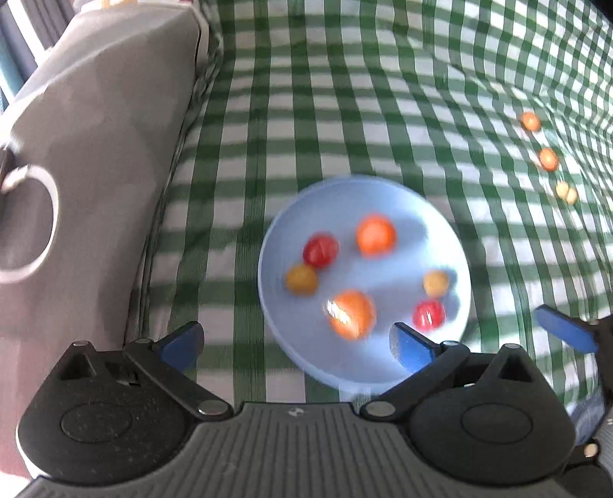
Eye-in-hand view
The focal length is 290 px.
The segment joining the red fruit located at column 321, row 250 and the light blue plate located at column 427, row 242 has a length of 4.5 inches.
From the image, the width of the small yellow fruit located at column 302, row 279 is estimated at 1.1 inches.
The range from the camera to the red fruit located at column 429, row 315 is 8.8 inches.
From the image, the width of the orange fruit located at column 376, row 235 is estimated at 1.5 inches.
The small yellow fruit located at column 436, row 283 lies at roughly 9.5 inches from the camera.
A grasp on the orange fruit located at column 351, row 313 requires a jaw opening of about 1.5 inches.
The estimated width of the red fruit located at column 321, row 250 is 1.1 inches.
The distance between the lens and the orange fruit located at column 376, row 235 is 9.9 inches.
